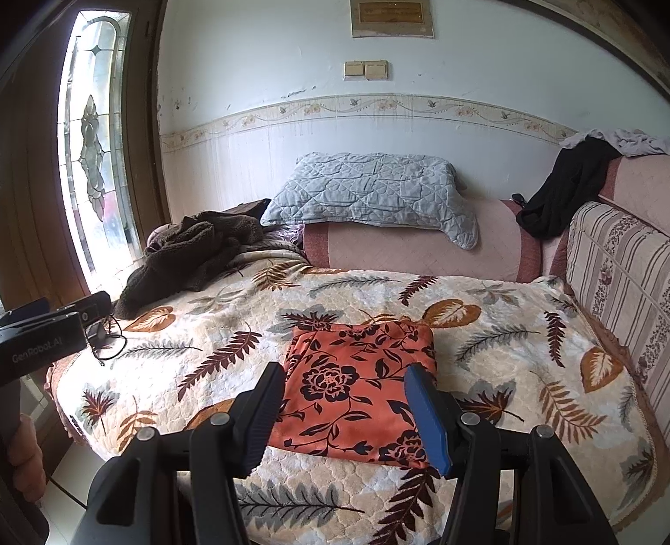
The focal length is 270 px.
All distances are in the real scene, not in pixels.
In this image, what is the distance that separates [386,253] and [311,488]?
26.20 inches

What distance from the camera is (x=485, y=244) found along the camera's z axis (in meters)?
0.719

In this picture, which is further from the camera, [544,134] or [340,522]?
[544,134]

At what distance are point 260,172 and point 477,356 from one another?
1.096m

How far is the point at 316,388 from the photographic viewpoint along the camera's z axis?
34.4 centimetres

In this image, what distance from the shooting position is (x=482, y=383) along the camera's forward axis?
1.244 ft

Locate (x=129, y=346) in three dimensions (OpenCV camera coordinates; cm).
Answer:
(-48.0, 15.9, 46.6)

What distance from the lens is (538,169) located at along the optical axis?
0.797m

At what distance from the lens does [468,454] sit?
0.058 metres

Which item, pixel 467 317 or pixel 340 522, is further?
pixel 467 317

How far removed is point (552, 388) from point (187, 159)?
1647 mm

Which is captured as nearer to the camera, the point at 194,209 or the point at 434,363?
the point at 434,363

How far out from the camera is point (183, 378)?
15.68 inches

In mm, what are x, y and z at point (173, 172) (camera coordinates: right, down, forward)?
(-879, -561, 1188)

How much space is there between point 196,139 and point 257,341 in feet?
3.774

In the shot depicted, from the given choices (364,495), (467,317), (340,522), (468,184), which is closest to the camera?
(340,522)

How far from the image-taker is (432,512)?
0.656 ft

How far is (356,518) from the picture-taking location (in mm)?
208

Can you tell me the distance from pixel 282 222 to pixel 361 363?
563 mm

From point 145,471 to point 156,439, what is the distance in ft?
0.048

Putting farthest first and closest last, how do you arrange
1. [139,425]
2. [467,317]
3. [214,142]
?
[214,142], [467,317], [139,425]

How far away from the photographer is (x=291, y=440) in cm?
26.5

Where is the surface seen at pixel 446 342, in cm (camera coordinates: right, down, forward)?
(22.5, 13.8, 49.1)
